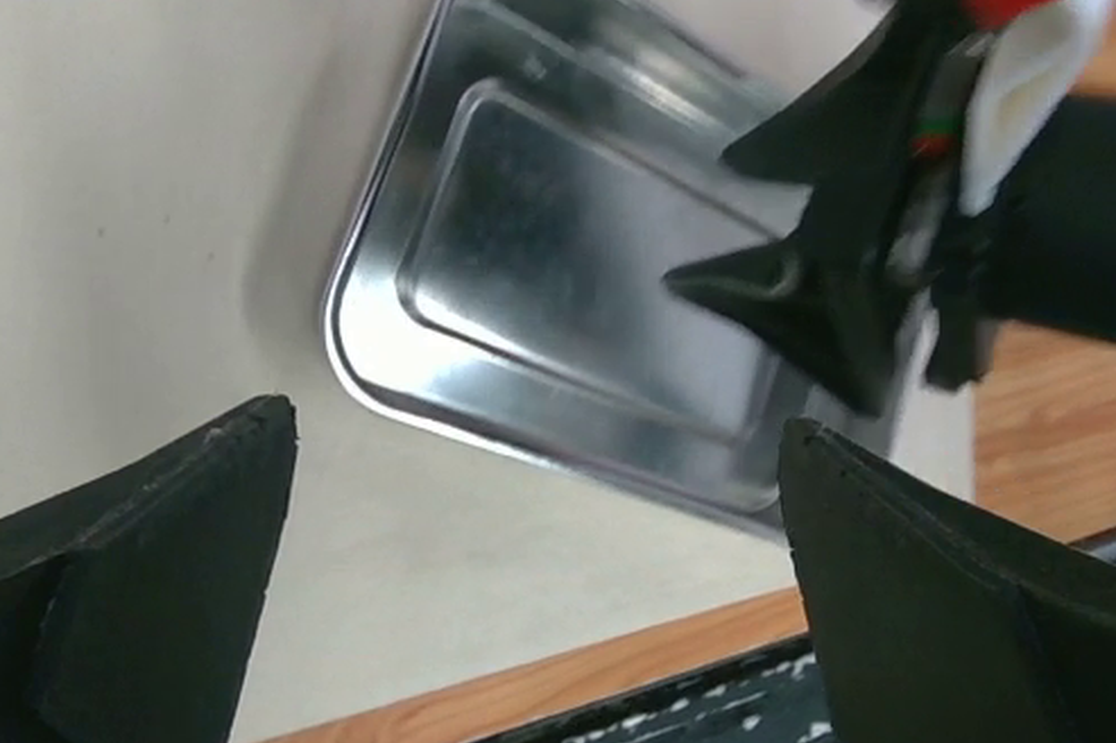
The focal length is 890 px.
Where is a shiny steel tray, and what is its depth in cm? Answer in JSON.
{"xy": [551, 175], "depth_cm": 33.1}
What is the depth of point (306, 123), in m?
0.288
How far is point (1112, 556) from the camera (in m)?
0.512
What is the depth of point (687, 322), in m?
0.362
